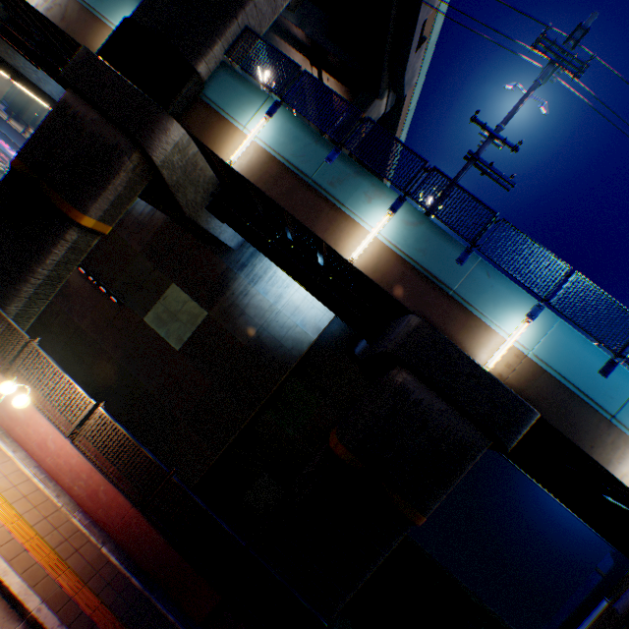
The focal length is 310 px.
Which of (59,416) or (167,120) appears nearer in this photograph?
(59,416)

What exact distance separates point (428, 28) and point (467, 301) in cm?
2205

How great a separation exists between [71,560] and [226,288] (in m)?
14.3

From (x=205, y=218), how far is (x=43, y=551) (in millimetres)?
12263

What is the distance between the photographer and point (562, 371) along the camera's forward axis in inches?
356

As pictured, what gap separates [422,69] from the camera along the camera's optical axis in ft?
81.7

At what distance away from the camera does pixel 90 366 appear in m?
19.9

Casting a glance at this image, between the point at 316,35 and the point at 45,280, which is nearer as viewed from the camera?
the point at 45,280

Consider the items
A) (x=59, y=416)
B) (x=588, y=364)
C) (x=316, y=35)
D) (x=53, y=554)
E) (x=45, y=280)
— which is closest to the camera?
(x=53, y=554)

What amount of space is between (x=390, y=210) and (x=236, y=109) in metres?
6.06

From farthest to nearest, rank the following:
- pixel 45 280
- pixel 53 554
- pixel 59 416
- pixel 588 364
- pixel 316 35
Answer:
pixel 316 35
pixel 45 280
pixel 588 364
pixel 59 416
pixel 53 554

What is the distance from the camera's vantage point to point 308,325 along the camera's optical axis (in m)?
18.7

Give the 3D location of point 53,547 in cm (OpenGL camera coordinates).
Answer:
(-563, -503, -678)

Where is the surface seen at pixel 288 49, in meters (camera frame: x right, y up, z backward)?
(-2.23, 22.65, -26.89)

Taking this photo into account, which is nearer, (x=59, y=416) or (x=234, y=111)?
(x=59, y=416)

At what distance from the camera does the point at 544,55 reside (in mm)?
9922

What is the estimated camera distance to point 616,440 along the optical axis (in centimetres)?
888

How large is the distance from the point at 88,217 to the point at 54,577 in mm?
9500

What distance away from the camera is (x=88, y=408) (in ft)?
25.8

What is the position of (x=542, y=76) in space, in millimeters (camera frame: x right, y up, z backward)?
(7229, 7572, -9992)

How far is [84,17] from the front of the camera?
10992mm

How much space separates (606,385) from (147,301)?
2180 cm

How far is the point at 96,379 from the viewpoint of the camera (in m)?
19.8
